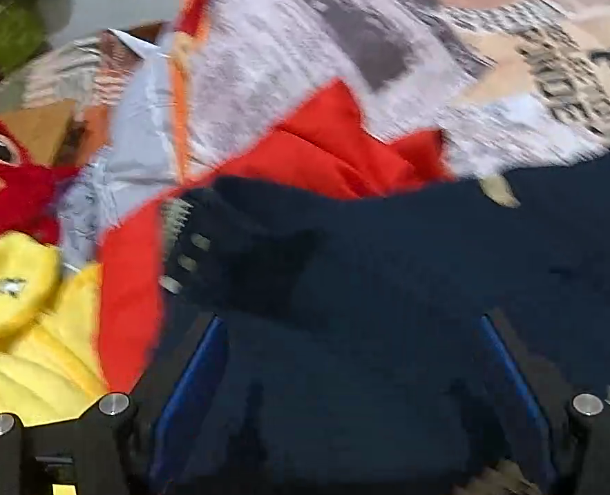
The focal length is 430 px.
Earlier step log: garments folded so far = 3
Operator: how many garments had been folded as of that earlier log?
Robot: The log had 3 garments folded.
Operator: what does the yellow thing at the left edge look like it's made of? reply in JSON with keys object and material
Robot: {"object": "yellow item at left edge", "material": "soft plush fabric"}
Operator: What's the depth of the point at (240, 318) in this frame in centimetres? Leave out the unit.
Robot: 19.0
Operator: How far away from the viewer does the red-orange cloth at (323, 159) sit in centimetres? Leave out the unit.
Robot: 25.4
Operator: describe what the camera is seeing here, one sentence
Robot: A two-jaw gripper is over a large dark navy cloth lying on a red one, with yellow and red fuzzy items at the left and patterned fabric behind.
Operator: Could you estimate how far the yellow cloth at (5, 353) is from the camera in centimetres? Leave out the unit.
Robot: 23.8
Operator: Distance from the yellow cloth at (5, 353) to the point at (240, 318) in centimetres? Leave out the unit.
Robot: 19.4
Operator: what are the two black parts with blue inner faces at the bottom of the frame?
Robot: the gripper's fingers
